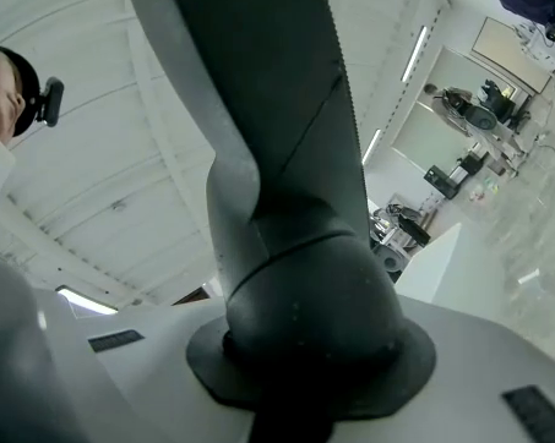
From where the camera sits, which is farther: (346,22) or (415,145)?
(415,145)

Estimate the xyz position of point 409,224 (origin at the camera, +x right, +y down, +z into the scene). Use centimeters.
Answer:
(252.7, 13.5, 302.2)

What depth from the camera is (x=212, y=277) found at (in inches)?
162.14

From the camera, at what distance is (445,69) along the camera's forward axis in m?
2.186

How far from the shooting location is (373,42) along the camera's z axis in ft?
5.760

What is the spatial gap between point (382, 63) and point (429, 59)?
1730 millimetres

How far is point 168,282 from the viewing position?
348.3 cm

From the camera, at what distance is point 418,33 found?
158.9 cm

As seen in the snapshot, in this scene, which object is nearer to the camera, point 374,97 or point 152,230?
point 152,230

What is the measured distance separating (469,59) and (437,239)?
4.405 meters

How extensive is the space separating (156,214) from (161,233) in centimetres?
38.4

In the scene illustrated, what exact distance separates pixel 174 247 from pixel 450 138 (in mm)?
6177

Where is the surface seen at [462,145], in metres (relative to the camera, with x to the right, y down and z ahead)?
(4.267, -1.674, 2.730)

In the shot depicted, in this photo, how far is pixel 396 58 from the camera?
209.3cm

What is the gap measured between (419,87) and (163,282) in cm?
697.5

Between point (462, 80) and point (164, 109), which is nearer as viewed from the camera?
point (164, 109)

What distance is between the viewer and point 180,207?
2.418 meters

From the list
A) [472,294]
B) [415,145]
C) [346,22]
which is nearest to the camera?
[472,294]

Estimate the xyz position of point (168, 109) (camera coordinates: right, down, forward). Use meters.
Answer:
(-1.031, -0.952, 1.420)

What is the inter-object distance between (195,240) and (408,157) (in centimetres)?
535.9

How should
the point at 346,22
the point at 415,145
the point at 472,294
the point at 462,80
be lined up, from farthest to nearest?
the point at 415,145 → the point at 462,80 → the point at 346,22 → the point at 472,294

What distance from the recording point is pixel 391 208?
10.589 ft

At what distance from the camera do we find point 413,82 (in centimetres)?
287.3
